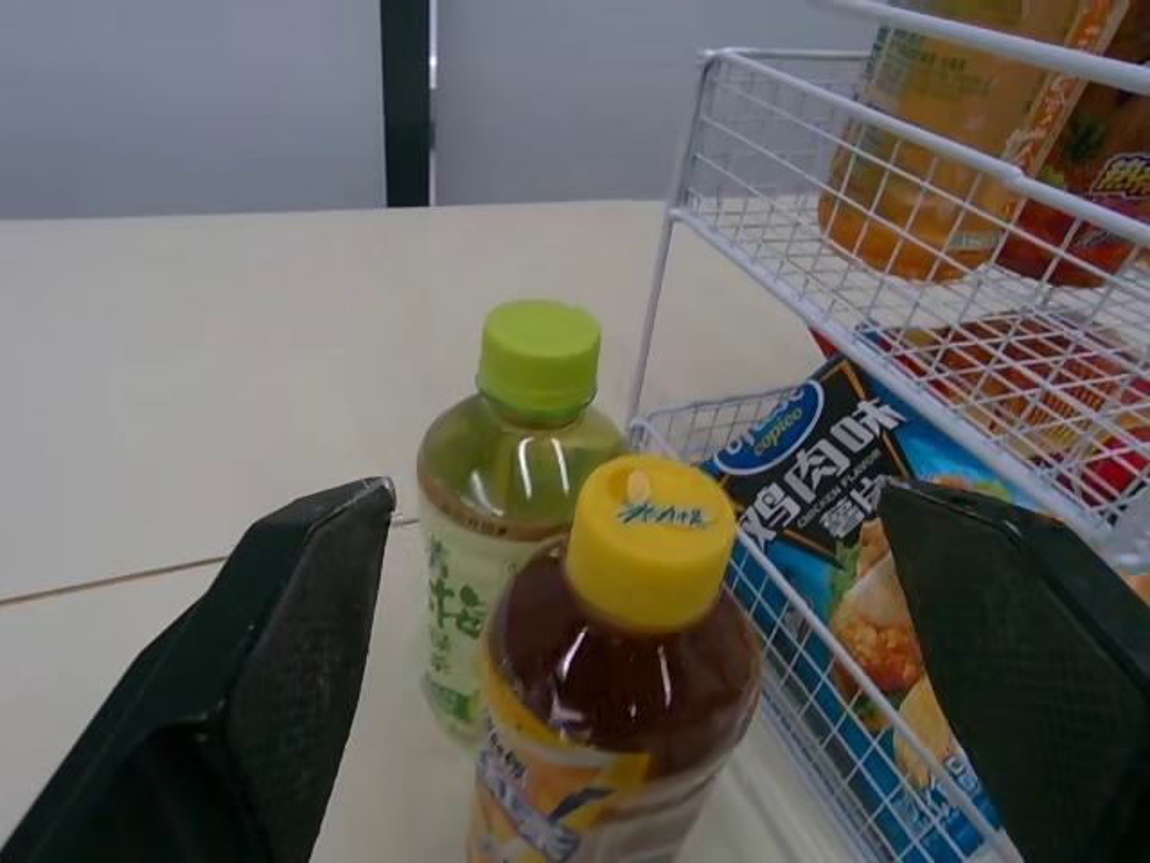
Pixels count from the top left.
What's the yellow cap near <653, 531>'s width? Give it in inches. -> 1.1
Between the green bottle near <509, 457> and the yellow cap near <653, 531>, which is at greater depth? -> green bottle
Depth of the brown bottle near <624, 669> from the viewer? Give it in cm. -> 13.0
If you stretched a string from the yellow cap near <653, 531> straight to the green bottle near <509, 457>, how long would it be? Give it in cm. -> 6.4
